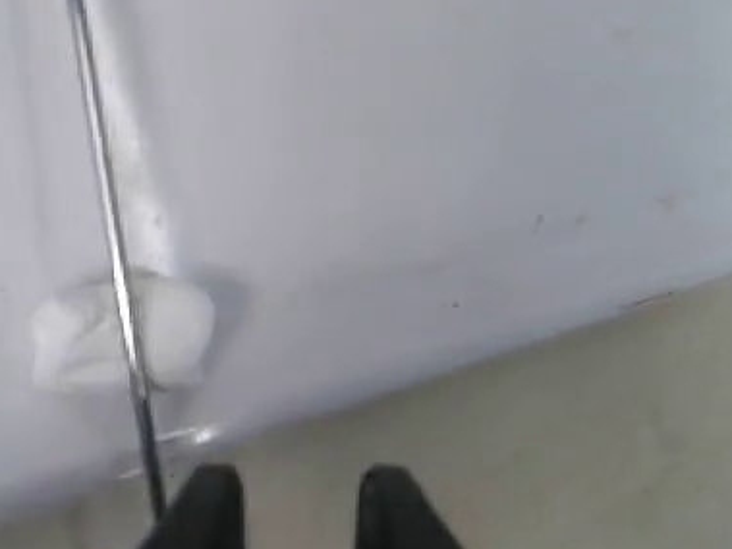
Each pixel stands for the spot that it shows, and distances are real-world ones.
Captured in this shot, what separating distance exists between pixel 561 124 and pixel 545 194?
0.051 ft

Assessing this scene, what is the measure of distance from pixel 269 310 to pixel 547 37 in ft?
0.284

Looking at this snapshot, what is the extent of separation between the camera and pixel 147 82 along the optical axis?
15.6 cm

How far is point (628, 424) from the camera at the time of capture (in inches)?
9.05

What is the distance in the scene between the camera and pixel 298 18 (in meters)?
0.171

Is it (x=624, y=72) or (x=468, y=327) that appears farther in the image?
(x=624, y=72)

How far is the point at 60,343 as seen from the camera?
0.150 m

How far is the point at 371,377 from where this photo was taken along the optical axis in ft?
0.596

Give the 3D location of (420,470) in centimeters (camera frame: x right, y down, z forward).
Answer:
(1.1, 4.0, 19.6)

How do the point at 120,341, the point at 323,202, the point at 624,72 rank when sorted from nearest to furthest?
the point at 120,341 < the point at 323,202 < the point at 624,72

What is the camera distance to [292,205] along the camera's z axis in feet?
0.567

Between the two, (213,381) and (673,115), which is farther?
(673,115)

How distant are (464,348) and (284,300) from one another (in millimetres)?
44

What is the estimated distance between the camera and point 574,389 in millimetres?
219

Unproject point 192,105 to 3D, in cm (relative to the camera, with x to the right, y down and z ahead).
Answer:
(-3.0, -2.9, 16.1)

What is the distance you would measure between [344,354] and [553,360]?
5.9cm

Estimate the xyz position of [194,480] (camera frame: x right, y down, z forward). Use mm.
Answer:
(-20, 24, 108)

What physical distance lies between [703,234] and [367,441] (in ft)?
0.332

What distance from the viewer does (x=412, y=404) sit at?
0.193m

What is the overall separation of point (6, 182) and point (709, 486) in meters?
0.188

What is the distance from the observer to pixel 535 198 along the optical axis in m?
0.206

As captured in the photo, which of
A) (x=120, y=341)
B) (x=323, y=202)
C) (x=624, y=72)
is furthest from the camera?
(x=624, y=72)

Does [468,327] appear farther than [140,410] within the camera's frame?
Yes
